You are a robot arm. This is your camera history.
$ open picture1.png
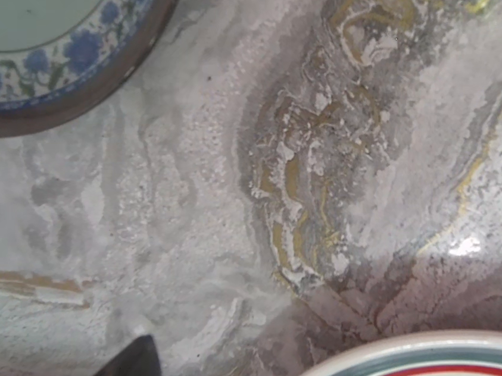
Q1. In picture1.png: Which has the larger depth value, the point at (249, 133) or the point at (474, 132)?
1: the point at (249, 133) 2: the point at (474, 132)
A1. 1: the point at (249, 133)

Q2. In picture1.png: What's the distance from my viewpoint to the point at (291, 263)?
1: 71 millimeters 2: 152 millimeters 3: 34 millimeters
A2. 2: 152 millimeters

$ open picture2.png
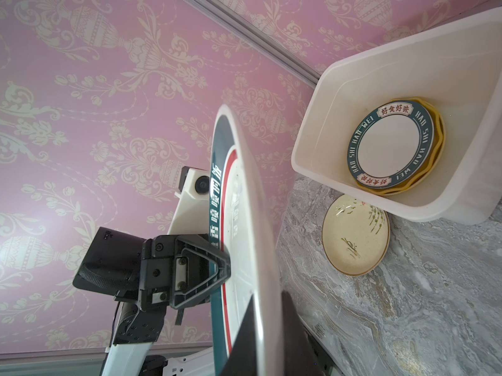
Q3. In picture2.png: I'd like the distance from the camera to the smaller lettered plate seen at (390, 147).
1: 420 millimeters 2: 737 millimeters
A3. 1: 420 millimeters

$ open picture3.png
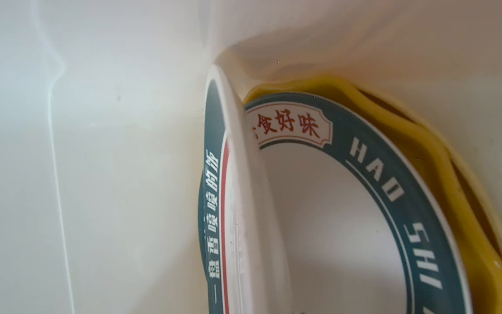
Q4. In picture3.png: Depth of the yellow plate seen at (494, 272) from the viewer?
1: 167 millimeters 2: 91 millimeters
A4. 2: 91 millimeters

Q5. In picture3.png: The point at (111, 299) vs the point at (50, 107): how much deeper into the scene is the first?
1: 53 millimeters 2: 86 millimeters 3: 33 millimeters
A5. 3: 33 millimeters

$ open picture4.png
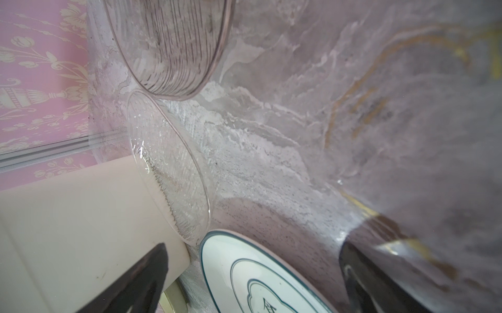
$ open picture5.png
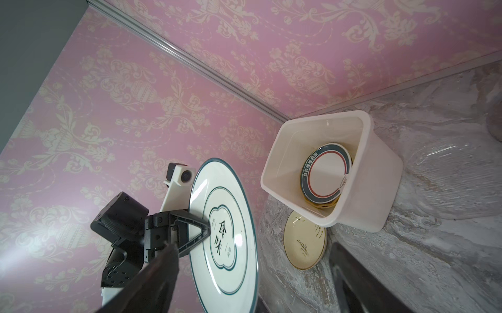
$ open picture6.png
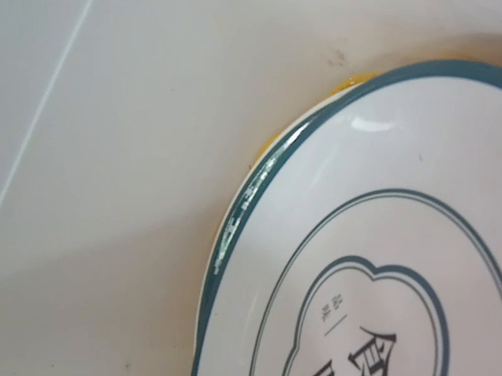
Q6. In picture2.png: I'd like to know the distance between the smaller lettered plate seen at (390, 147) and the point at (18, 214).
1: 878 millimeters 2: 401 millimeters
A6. 1: 878 millimeters

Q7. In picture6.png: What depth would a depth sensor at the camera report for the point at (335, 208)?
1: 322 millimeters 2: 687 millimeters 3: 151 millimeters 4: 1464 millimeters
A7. 3: 151 millimeters

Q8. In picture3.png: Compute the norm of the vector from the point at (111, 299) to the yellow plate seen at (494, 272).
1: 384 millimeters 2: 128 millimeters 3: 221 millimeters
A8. 3: 221 millimeters

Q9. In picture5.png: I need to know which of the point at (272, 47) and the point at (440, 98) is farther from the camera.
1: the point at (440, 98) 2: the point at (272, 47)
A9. 2: the point at (272, 47)

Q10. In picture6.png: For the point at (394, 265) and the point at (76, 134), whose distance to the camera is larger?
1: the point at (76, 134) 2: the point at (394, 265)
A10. 1: the point at (76, 134)

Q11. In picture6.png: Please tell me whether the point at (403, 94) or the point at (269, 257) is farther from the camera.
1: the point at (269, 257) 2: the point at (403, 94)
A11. 1: the point at (269, 257)

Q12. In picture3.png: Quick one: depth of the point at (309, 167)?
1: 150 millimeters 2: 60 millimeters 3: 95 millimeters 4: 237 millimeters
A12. 1: 150 millimeters

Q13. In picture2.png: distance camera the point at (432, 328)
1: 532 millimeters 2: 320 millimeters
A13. 2: 320 millimeters

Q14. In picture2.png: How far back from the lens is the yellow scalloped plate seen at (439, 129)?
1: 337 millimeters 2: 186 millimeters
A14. 1: 337 millimeters

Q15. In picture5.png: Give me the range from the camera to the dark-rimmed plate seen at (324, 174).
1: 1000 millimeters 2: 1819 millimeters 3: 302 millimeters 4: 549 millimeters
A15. 4: 549 millimeters

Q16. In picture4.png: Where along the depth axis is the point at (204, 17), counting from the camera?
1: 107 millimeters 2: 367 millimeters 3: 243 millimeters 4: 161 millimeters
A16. 1: 107 millimeters

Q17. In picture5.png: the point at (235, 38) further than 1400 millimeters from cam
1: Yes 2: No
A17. 2: No

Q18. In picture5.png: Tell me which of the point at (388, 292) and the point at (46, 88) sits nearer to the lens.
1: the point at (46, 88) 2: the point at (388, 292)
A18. 2: the point at (388, 292)

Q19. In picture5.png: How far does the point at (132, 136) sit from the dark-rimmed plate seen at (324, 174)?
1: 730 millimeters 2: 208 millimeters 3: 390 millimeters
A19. 1: 730 millimeters

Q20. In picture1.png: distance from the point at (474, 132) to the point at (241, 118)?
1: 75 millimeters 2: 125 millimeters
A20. 1: 75 millimeters

